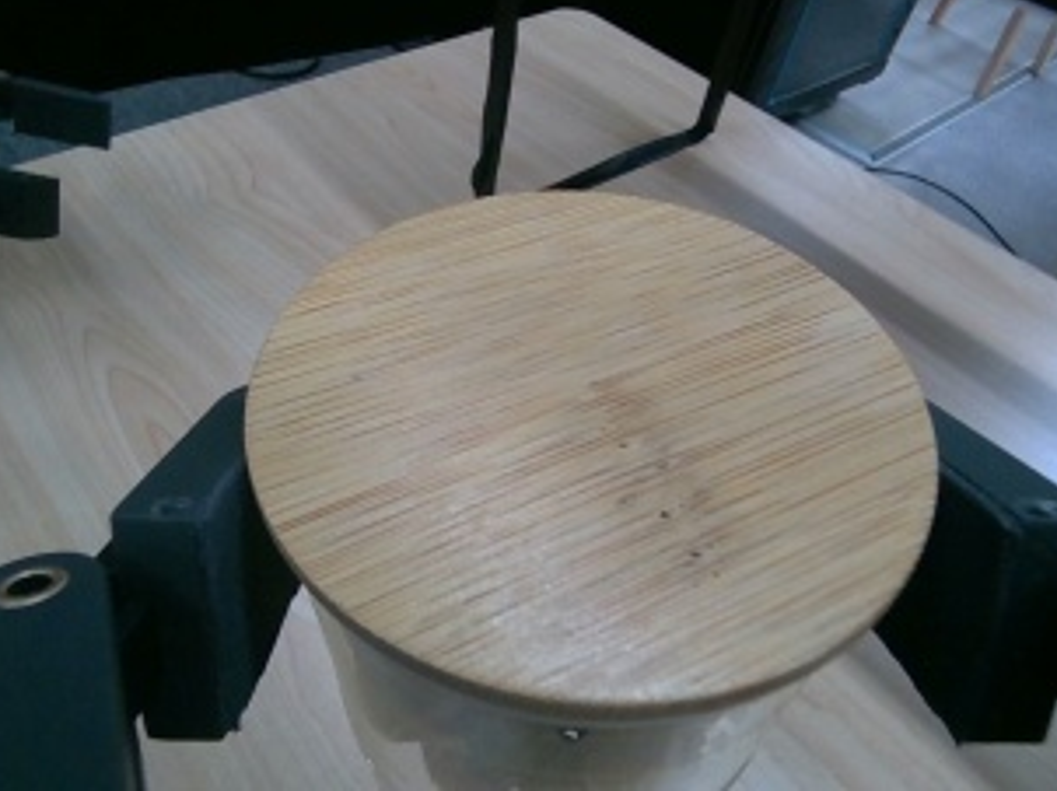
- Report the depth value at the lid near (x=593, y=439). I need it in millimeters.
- 72 mm
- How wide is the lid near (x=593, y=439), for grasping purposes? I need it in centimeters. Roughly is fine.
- 7 cm
